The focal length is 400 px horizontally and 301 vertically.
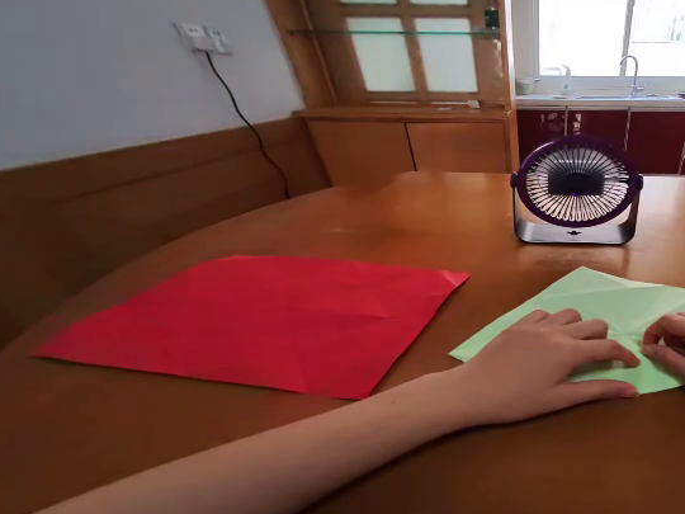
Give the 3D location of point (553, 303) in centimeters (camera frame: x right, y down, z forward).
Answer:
(18.3, 6.0, 35.2)

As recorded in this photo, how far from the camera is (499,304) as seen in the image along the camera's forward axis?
1.252 feet

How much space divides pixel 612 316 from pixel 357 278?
0.909 ft

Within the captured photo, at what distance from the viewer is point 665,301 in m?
0.299

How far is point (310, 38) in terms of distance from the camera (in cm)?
193.1

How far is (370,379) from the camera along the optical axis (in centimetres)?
33.3

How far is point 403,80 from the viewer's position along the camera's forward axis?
193.9 cm

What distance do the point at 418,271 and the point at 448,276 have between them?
3.7 cm

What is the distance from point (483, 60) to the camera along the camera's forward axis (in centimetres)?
170.0

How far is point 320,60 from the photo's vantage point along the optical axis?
6.554 ft

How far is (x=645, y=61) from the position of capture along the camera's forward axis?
249.7 centimetres

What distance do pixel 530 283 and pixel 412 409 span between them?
243 millimetres

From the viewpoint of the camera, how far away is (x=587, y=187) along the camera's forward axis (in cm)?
44.8

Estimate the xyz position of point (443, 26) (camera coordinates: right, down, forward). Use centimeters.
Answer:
(37.4, -126.7, 172.4)

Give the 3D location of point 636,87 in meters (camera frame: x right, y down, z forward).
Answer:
(1.976, -1.723, 2.466)
